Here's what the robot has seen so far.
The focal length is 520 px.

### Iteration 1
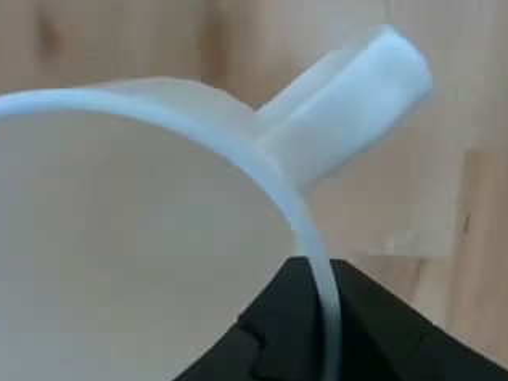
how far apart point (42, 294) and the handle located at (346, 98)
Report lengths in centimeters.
Between point (42, 294) and the handle located at (346, 98), the distance is 8.6 cm.

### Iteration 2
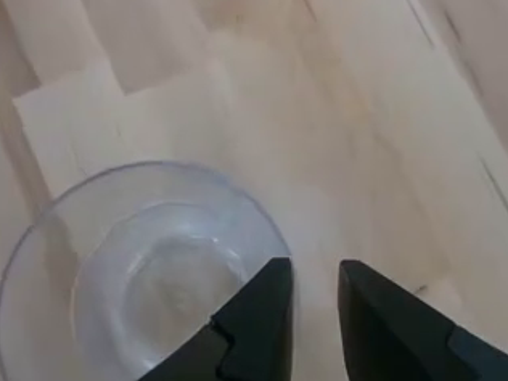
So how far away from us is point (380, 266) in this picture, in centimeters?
From where the picture was taken, point (380, 266) is about 20.6 cm away.

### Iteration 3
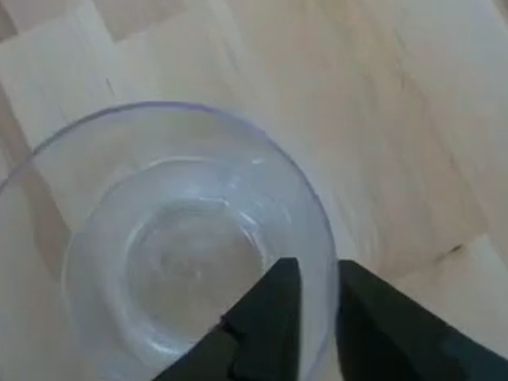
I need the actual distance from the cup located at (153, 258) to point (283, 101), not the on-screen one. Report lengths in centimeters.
The real-world distance between the cup located at (153, 258) and point (283, 101) is approximately 7.2 cm.
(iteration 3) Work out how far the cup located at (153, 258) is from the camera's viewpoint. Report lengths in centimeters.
The cup located at (153, 258) lies at roughly 18.0 cm from the camera.
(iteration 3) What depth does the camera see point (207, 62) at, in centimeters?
The depth of point (207, 62) is 19.3 cm.
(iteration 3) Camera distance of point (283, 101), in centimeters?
Point (283, 101) appears at a camera distance of 19.0 cm.
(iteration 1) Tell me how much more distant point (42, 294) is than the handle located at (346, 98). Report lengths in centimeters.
Measured from the camera, point (42, 294) sits behind the handle located at (346, 98) by 3.4 cm.
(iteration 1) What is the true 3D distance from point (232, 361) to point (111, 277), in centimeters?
The Euclidean distance from point (232, 361) to point (111, 277) measures 7.7 cm.
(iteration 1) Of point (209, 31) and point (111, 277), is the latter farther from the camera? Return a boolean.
false
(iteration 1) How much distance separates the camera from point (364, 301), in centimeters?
Looking through the camera, point (364, 301) is about 8.3 cm away.
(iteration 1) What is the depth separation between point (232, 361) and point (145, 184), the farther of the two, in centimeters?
Taking point (232, 361) as the reference, point (145, 184) is farther away by 6.5 cm.
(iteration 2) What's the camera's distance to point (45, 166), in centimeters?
Relative to the camera, point (45, 166) sits at a depth of 21.5 cm.
